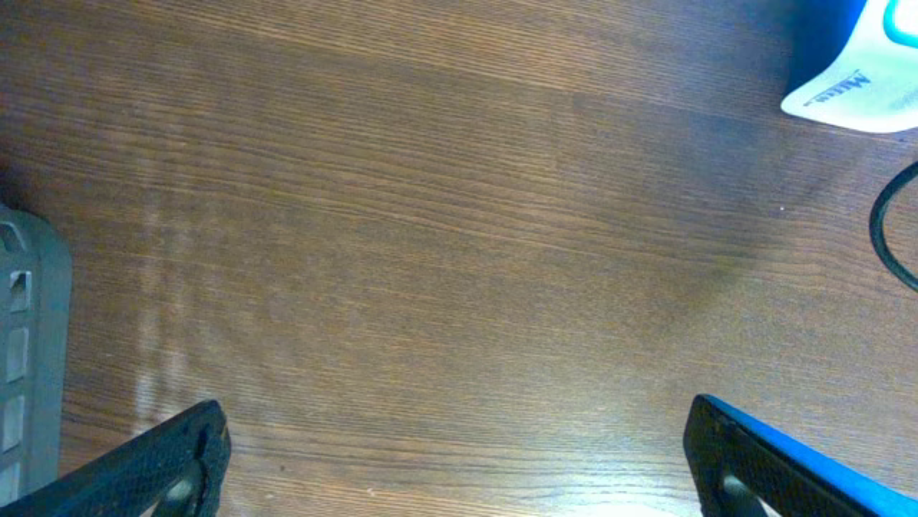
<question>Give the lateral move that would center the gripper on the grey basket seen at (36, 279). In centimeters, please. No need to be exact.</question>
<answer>24 cm left</answer>
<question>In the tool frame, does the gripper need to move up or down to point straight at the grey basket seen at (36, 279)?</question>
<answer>down</answer>
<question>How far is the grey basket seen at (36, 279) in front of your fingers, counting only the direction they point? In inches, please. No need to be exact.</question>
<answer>about 6 in</answer>
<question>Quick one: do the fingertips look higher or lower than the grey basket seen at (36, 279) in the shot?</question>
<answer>lower</answer>
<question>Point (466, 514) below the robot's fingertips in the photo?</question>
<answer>yes</answer>
